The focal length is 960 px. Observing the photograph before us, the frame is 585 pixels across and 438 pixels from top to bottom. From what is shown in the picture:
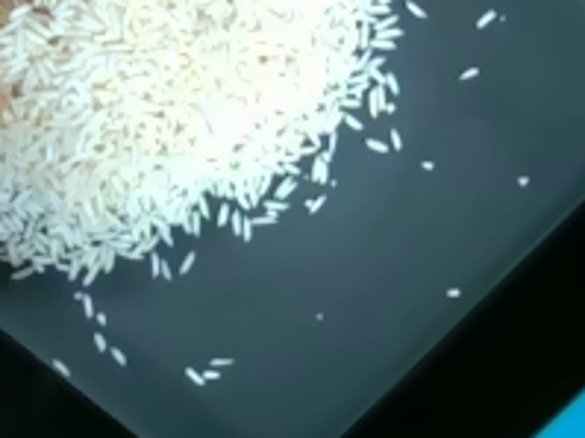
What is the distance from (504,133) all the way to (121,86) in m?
0.101

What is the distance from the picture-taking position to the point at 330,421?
0.273m

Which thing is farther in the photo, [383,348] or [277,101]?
[383,348]

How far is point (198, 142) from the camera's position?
0.238 m

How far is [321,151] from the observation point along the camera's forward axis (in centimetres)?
24.9

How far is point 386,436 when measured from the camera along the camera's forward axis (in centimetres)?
27.1

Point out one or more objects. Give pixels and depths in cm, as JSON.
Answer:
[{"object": "black tray", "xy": [577, 166], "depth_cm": 27.2}]

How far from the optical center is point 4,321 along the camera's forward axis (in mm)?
238

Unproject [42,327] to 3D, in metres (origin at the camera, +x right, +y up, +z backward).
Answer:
(-0.065, -0.028, -0.242)

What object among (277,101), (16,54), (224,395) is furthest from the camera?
(224,395)

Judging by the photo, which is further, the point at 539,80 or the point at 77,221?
the point at 539,80

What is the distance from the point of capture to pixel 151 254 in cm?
24.4

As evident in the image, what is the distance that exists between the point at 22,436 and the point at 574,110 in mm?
164

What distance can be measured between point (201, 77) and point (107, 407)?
0.092m

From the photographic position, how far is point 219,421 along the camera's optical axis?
10.39 inches

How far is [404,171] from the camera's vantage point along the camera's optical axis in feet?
0.846

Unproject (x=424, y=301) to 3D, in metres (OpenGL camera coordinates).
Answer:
(0.034, -0.023, -0.271)

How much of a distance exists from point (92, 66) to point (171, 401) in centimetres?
9.4
